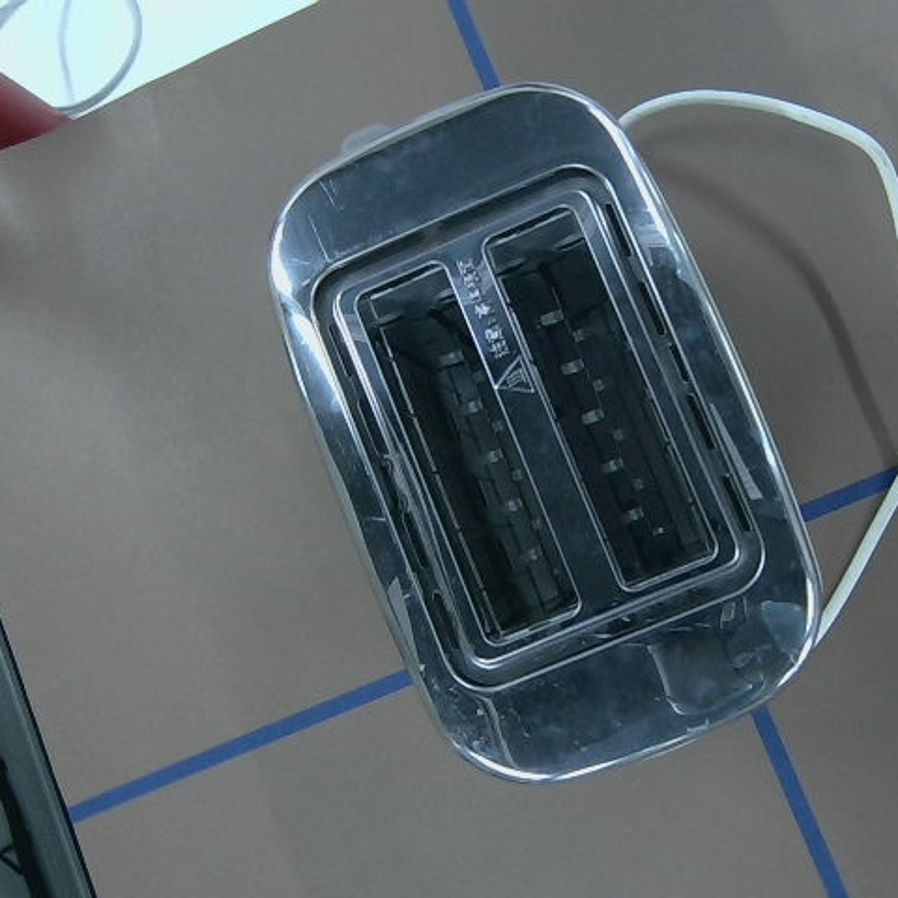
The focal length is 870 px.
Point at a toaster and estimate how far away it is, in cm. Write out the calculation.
Position in the image: (545, 507)
Edges: (410, 123), (670, 747)
Size in pixels = √((670 − 410)² + (747 − 123)²) = 676 px
Real size ≈ 24.9 cm
Distance = focal length × real size ÷ size in pixels = 870 × 24.9 ÷ 676 = 32.0 cm
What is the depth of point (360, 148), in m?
0.330
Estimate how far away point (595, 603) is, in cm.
30.9
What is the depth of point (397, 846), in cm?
49.5
